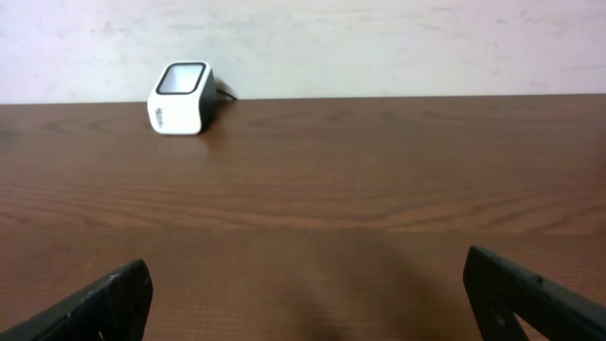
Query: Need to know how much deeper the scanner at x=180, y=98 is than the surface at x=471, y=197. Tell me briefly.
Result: 0.124 m farther.
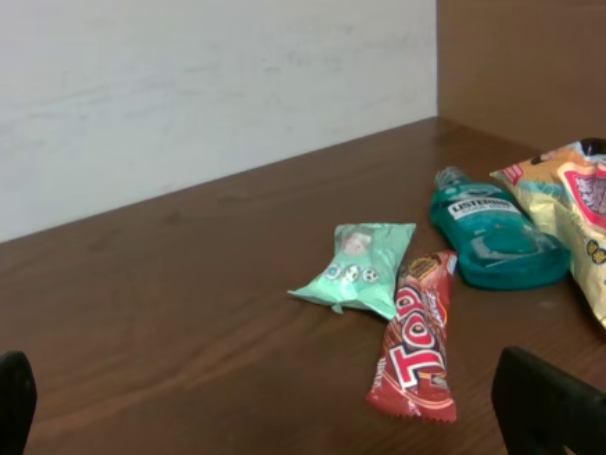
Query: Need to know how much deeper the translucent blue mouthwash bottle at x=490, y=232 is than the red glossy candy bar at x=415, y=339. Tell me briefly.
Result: 0.077 m farther.
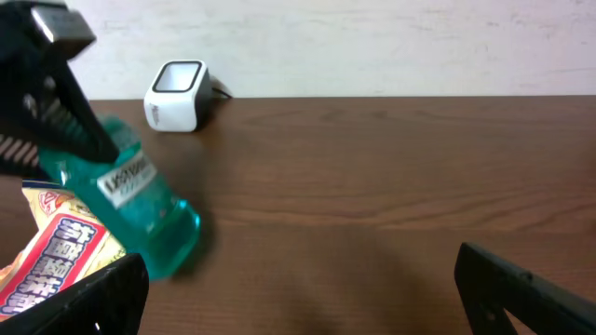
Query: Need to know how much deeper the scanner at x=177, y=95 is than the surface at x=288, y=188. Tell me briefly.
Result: 0.103 m farther.
